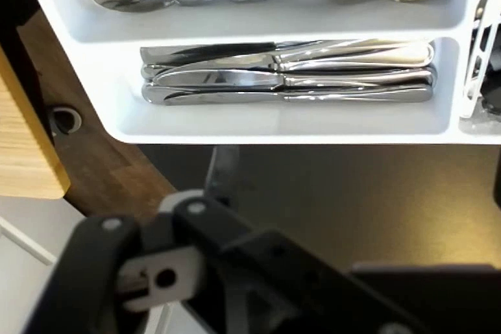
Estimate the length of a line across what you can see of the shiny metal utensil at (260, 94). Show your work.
True size ≈ 24.0 cm
Edges: (142, 94), (432, 95)
Size in the image = √((432 − 142)² + (95 − 94)²) = 290 px
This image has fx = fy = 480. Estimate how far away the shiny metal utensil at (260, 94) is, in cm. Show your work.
Depth = focal length × true size / size in the image = 480 × 24.0 / 290 = 39.7 cm
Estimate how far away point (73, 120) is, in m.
1.533
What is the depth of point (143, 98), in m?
0.420
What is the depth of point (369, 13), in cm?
31.4
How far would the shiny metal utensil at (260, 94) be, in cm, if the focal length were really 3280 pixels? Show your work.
Depth = focal length × true size / size in the image = 3280 × 24.0 / 290 = 271.4 cm
